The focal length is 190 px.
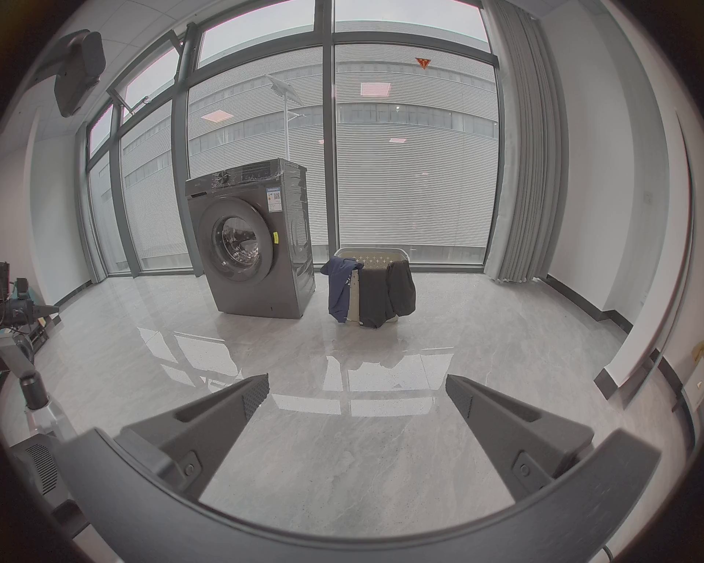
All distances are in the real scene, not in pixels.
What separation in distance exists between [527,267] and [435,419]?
1.62 metres

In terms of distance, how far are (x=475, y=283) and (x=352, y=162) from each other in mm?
1404

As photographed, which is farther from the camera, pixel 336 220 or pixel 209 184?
pixel 336 220

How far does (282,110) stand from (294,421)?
1.99m

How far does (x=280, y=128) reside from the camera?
48.38 inches

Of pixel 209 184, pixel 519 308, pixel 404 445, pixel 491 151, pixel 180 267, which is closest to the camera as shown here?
pixel 404 445

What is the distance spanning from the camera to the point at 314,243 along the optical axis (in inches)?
64.88

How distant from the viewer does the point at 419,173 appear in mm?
1388

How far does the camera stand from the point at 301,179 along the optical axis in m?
0.99

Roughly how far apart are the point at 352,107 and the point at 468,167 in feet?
3.53

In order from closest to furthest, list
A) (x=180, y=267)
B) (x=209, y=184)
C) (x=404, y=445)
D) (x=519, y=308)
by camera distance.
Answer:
(x=404, y=445), (x=209, y=184), (x=519, y=308), (x=180, y=267)

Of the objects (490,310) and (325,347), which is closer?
(325,347)

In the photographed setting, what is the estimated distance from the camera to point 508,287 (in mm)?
1365

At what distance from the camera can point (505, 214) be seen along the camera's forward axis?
1230mm

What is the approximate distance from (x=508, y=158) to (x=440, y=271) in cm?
112.4

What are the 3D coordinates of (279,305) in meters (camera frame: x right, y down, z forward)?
(-0.407, 0.134, 1.024)

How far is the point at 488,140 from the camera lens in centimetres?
120.4

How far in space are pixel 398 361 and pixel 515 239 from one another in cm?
139.8

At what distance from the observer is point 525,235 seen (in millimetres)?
1214

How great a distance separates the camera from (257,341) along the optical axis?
90.3 cm

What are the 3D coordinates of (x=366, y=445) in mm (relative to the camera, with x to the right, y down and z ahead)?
(43, 503, 474)

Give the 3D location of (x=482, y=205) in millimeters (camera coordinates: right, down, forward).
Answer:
(1180, -684, 1460)

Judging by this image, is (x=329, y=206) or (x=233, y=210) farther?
(x=329, y=206)
